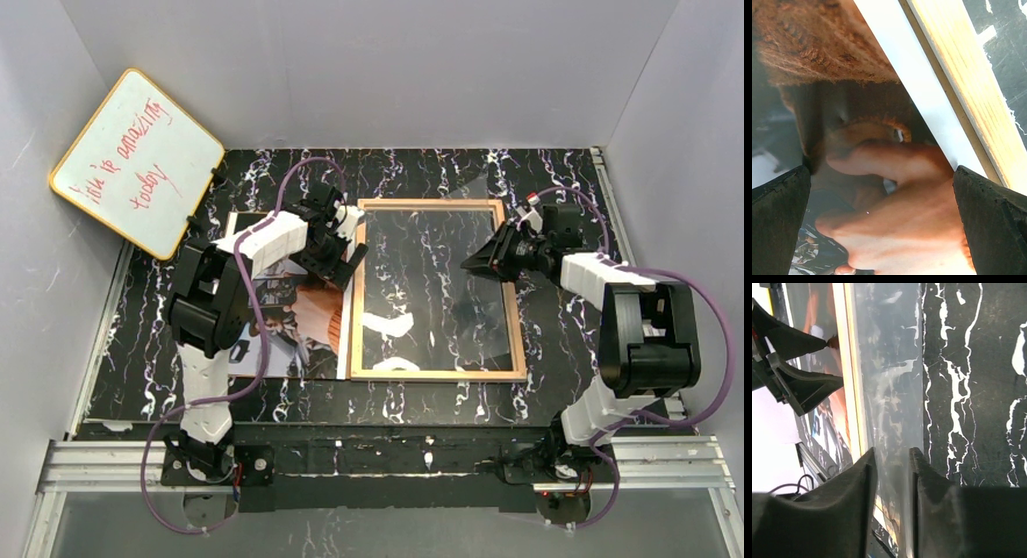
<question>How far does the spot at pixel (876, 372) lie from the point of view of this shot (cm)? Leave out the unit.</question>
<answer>31.3</answer>
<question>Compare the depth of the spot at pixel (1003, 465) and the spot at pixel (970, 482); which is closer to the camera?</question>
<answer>spot at pixel (1003, 465)</answer>
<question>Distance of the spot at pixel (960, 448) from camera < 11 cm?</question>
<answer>No.</answer>
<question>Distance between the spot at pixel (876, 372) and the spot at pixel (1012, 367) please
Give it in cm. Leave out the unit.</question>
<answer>18.4</answer>
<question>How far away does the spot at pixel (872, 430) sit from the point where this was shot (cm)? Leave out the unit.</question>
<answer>36.3</answer>
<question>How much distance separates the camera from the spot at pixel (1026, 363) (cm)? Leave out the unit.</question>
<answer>15.1</answer>
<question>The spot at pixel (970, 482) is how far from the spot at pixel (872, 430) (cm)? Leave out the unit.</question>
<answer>17.9</answer>
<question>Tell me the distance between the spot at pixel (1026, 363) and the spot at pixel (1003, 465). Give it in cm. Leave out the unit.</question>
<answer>7.8</answer>
